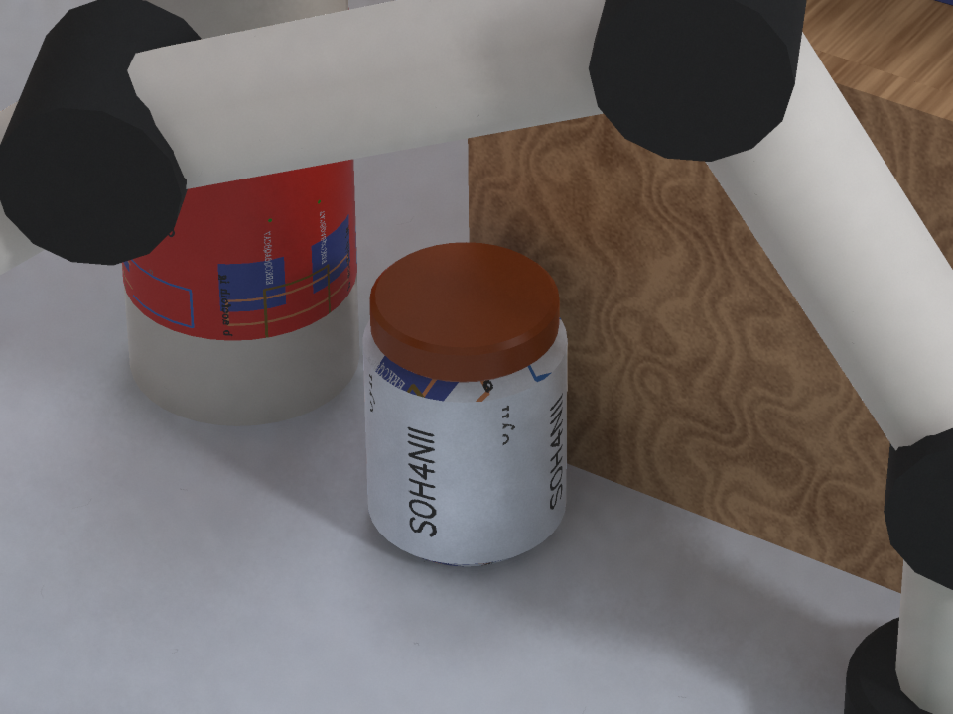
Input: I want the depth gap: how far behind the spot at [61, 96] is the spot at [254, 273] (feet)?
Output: 0.7 feet
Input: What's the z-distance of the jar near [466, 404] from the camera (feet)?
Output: 4.5 feet
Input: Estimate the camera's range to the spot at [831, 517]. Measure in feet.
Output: 4.7 feet
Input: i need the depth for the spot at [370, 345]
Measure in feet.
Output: 4.6 feet
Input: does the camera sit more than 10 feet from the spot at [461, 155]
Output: no
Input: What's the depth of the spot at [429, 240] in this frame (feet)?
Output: 5.2 feet
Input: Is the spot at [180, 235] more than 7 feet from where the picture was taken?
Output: no
